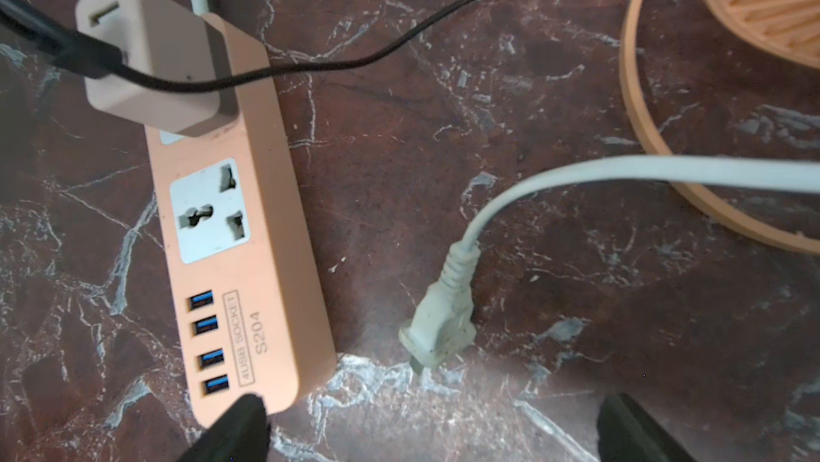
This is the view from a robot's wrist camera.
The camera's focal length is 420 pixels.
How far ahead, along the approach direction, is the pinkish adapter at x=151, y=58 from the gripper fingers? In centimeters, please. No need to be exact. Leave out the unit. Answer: 8
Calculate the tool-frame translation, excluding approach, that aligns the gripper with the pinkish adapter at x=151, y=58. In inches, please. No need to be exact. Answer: left 4, up 2
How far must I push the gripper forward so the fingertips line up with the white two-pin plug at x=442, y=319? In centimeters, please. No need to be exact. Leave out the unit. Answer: 5
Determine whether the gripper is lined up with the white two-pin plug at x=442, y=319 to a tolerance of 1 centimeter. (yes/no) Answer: no
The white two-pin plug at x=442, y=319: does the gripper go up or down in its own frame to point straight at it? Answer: down
